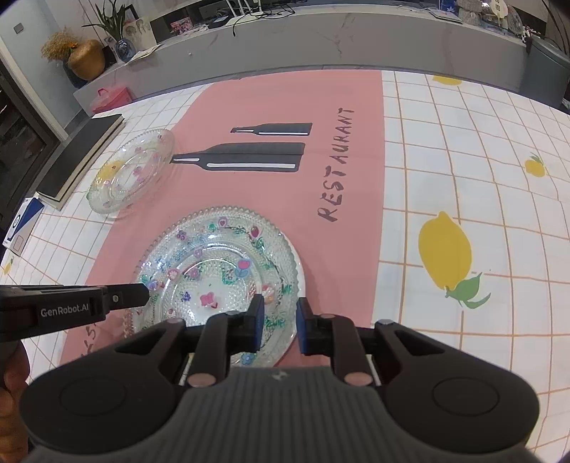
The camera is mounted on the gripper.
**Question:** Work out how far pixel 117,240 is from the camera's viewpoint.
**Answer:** around 26.1 centimetres

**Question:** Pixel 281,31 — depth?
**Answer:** around 101.0 centimetres

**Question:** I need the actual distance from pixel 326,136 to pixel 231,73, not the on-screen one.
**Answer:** around 135.8 centimetres

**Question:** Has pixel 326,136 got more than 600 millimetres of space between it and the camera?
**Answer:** no

